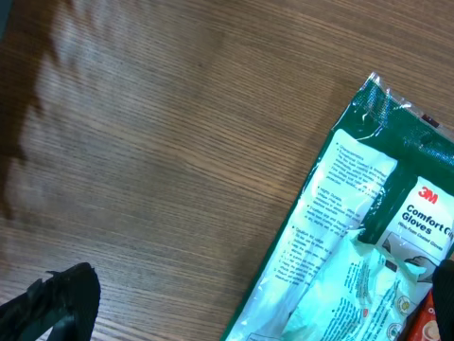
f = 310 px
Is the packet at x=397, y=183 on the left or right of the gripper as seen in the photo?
right
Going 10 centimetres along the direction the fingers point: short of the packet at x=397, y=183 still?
yes
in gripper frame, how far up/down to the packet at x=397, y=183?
3.6 centimetres down
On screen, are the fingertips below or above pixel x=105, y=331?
above
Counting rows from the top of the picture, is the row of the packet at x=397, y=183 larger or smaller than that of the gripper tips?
smaller
